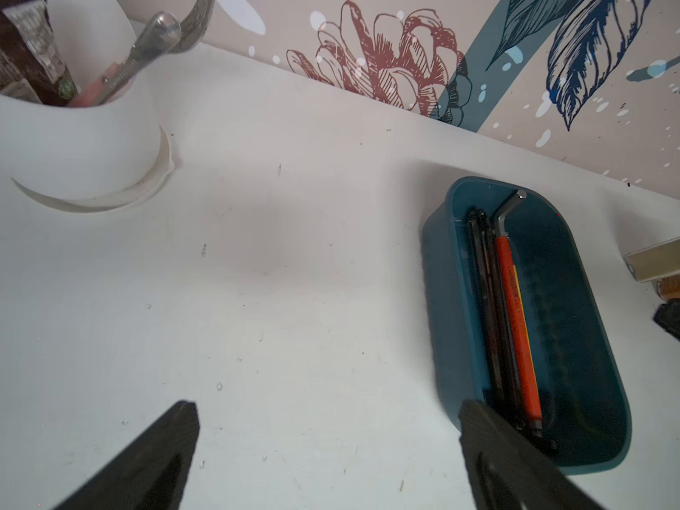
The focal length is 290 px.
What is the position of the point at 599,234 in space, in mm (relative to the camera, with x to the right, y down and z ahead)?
(402, -30, 458)

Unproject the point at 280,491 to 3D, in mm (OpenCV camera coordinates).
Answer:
(-45, 165, 215)

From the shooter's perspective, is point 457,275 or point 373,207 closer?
point 457,275

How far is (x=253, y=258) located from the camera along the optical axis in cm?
27.0

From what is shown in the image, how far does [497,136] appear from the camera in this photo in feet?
1.538

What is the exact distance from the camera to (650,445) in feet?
1.128

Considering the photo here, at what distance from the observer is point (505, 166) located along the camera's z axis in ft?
1.461

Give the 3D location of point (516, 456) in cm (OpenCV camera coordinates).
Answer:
(4.3, 4.6, 7.2)

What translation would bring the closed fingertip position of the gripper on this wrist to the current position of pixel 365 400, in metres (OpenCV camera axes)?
(0.025, 0.072, 0.161)

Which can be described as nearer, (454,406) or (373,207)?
(454,406)

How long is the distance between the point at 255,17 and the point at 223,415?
1.262 feet

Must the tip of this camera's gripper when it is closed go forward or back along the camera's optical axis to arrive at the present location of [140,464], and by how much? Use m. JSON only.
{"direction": "back", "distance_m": 0.030}

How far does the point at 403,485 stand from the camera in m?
0.244

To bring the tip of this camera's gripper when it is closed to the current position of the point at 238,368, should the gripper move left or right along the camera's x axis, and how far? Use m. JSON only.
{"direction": "left", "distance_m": 0.081}

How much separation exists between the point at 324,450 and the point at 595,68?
1.784ft

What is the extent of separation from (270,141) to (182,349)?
220mm

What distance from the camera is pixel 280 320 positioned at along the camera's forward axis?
258 millimetres

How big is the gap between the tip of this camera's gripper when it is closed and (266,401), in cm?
16.0

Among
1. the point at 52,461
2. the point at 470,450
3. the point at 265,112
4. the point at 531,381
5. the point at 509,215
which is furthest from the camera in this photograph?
the point at 509,215

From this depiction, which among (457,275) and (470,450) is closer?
(470,450)

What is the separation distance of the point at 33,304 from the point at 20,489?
0.111 m

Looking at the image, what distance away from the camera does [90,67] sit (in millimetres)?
205

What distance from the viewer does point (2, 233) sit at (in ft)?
0.693

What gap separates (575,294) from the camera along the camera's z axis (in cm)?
30.7

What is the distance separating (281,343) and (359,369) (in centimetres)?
7.5

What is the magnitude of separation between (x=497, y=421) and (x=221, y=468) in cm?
20.7

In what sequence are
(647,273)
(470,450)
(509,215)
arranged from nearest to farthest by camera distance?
(470,450) → (509,215) → (647,273)
